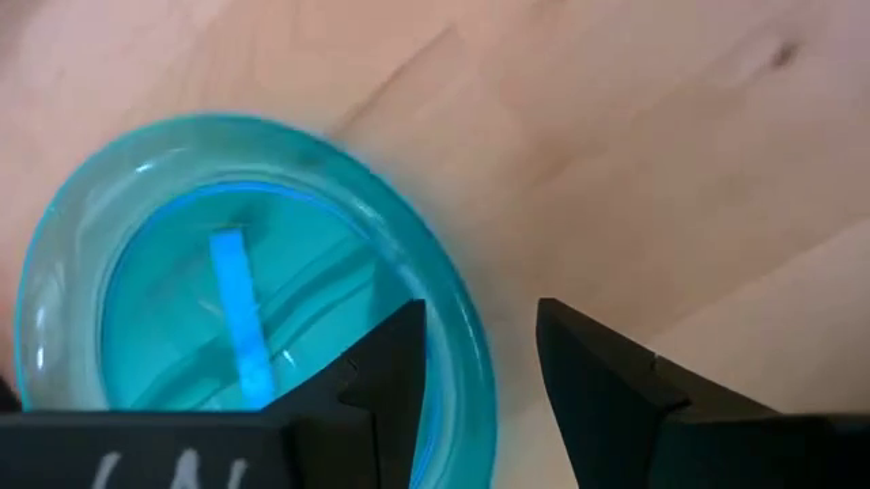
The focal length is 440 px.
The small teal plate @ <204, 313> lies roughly 9.2 cm from the fingertips.
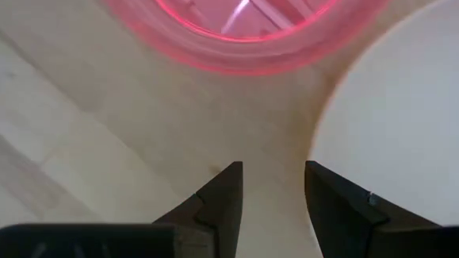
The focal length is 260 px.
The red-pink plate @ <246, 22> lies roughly 7.4 cm from the fingertips.
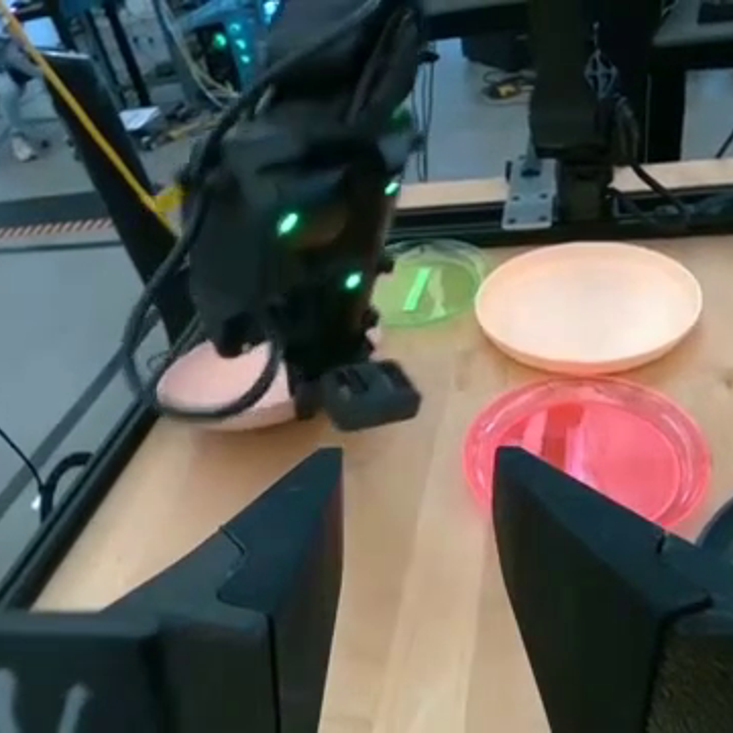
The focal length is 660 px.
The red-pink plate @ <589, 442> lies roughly 38.2 cm from the fingertips.
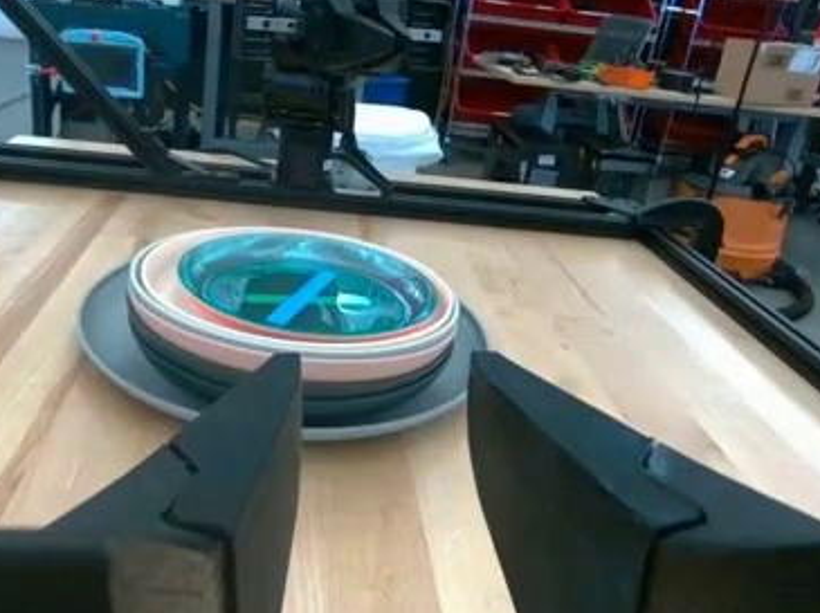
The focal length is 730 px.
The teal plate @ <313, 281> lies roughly 35.8 cm from the fingertips.
